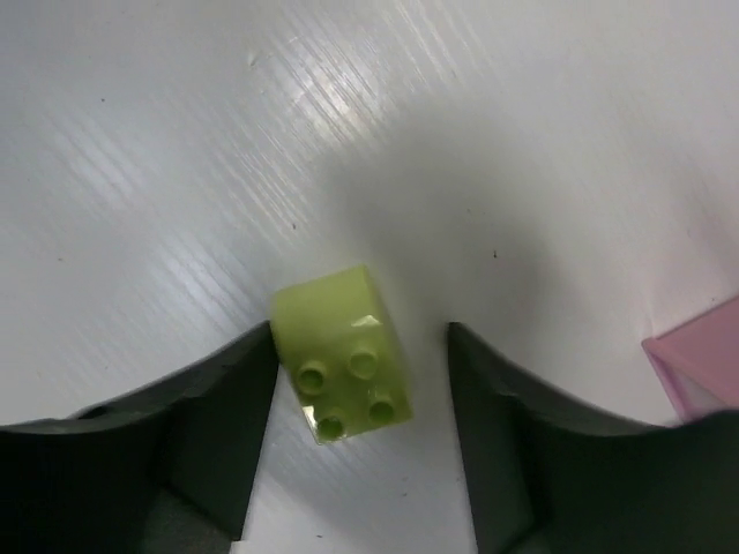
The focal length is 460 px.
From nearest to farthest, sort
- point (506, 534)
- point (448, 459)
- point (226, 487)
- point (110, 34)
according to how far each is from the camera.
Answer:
point (506, 534) < point (226, 487) < point (110, 34) < point (448, 459)

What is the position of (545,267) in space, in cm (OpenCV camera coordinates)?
(5.3, -0.2, 14.4)

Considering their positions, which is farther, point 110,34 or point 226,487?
point 110,34

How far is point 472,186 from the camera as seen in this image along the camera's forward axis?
0.14 m

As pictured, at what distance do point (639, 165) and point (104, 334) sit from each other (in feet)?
0.59

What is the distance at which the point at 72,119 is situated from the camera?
0.14 m

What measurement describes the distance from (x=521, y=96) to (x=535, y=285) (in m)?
0.06

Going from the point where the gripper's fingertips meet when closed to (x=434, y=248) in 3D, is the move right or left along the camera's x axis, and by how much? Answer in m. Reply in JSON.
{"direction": "right", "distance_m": 0.023}

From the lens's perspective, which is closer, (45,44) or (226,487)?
(226,487)

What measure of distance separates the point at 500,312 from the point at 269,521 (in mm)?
117

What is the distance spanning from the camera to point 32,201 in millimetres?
141

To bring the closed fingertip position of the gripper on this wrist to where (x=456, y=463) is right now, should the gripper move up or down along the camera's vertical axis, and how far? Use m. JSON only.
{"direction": "down", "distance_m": 0.049}

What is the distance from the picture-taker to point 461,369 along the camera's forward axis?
117 millimetres

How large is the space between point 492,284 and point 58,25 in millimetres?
149

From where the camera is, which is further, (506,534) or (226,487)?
(226,487)

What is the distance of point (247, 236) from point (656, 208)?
0.13 meters

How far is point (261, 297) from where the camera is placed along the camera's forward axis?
5.82 inches

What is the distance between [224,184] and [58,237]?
0.190 feet

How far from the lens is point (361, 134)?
13.5cm

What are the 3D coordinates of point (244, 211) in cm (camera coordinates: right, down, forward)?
(-4.2, -1.9, 14.1)

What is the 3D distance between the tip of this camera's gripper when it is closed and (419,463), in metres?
0.06

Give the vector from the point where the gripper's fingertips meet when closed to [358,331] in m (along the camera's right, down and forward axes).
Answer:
(0.000, -0.003, -0.023)

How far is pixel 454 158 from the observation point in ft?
0.45

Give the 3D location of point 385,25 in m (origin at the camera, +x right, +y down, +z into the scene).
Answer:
(0.001, -0.070, 0.127)

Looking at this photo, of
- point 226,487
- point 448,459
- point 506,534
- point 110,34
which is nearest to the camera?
point 506,534

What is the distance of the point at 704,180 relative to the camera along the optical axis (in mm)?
137

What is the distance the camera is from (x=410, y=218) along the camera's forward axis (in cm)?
14.1
